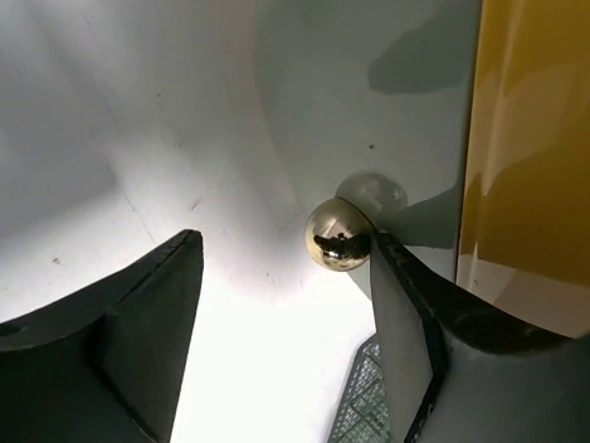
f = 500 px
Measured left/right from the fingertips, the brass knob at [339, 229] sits 0.016 metres to the right.
